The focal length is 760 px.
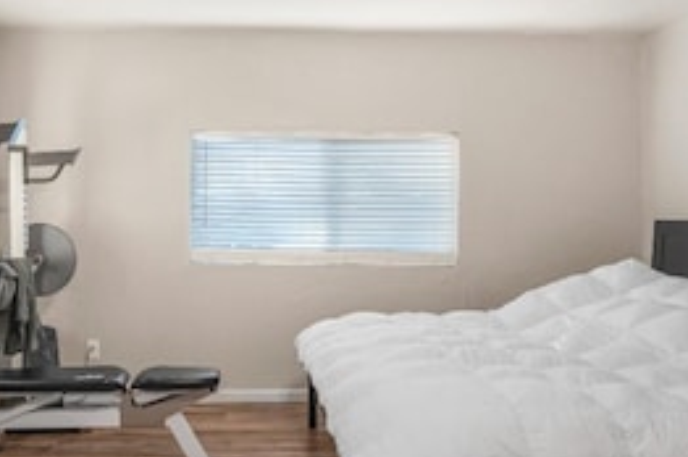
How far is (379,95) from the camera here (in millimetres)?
4981

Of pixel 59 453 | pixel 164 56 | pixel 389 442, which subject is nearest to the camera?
pixel 389 442

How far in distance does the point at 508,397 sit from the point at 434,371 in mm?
342

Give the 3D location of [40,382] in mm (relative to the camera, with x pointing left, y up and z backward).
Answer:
(1390, -701, -3302)

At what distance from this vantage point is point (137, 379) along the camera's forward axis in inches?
143

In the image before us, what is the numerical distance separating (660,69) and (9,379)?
13.9 feet

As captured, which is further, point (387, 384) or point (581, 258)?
point (581, 258)

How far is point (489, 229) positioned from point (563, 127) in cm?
82

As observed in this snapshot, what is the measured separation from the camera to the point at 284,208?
4935 millimetres

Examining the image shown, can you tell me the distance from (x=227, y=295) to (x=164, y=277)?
0.42 metres

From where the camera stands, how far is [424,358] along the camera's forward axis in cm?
301

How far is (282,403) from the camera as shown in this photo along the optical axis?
4.83 meters

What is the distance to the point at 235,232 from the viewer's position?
487cm

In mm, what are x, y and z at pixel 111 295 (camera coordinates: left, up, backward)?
(1501, -429, -4693)

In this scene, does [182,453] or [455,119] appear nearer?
[182,453]

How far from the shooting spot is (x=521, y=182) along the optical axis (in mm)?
5164

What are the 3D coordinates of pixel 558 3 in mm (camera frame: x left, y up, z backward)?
(-1142, 1242, -4393)

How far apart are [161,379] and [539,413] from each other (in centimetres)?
190

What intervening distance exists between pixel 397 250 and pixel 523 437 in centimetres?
279

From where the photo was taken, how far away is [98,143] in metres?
4.66

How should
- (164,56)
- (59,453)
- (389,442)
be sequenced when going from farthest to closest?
1. (164,56)
2. (59,453)
3. (389,442)

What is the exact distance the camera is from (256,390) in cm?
484

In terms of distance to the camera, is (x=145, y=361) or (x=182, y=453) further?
(x=145, y=361)
